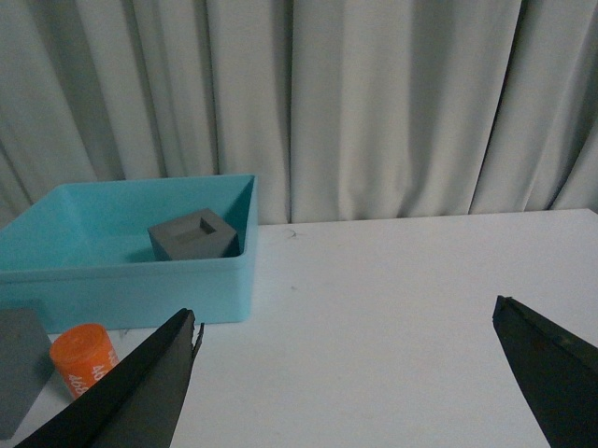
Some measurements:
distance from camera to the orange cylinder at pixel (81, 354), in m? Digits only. 0.32
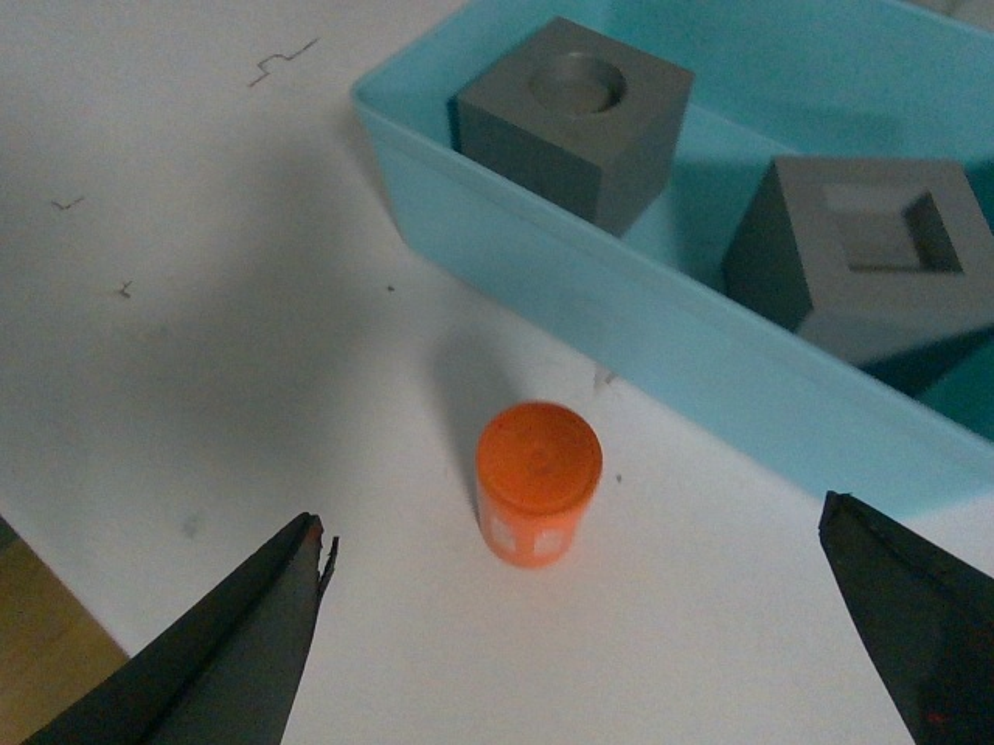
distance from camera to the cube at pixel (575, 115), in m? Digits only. 0.33
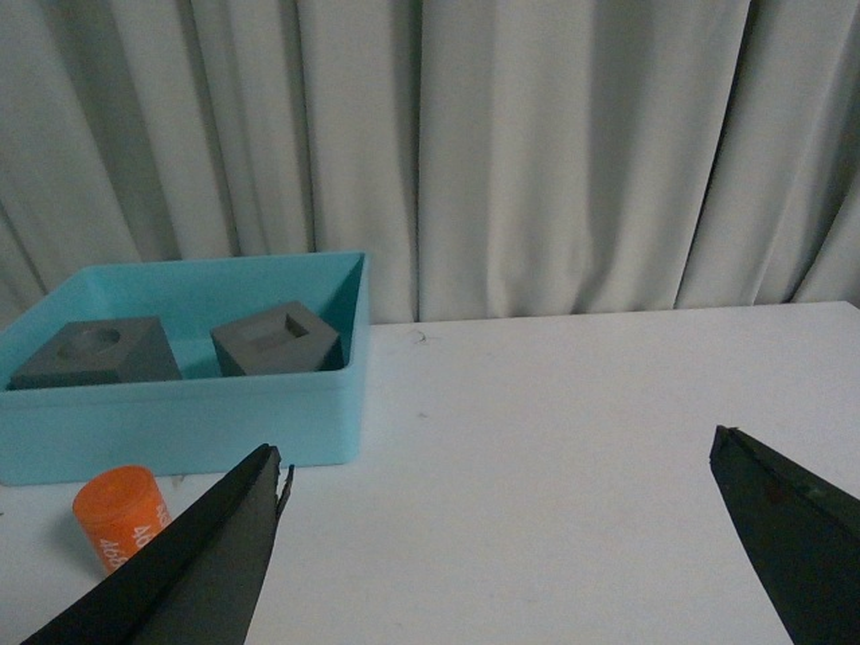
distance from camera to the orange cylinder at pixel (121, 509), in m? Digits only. 0.32
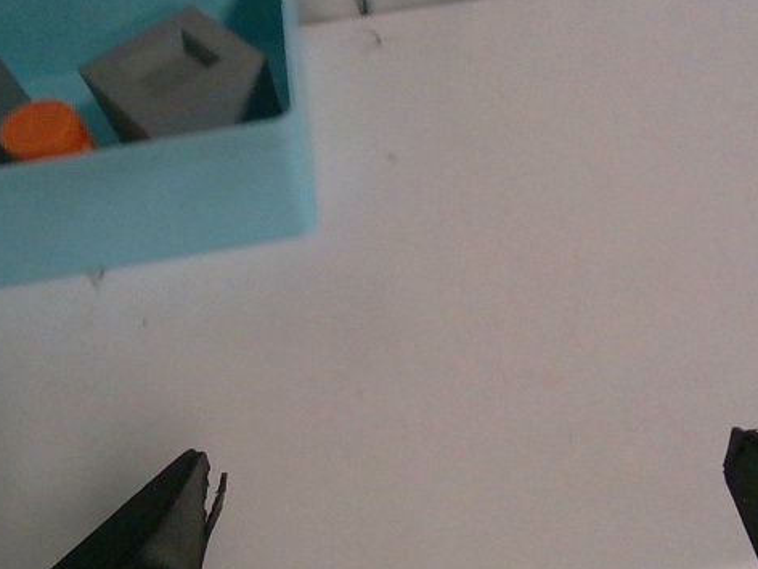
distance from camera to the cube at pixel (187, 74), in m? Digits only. 0.41
